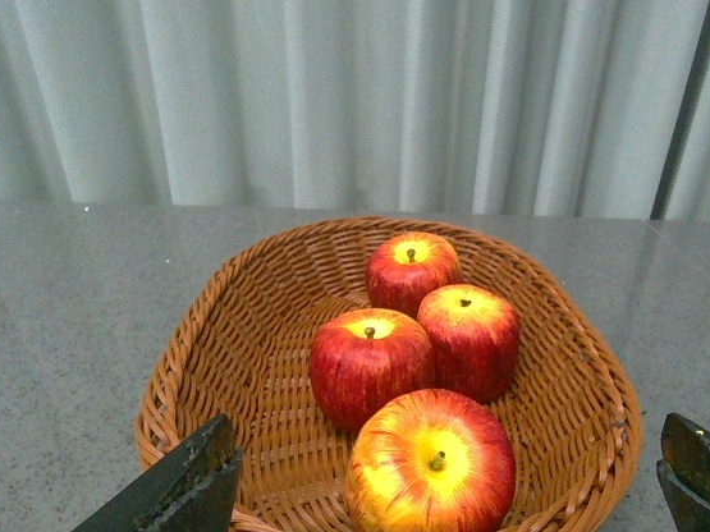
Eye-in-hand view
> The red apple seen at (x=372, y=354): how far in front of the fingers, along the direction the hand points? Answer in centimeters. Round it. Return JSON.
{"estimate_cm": 14}
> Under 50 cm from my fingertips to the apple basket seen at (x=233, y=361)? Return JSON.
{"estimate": true}
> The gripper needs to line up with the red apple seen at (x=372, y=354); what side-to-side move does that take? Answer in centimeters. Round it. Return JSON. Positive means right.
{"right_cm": -2}
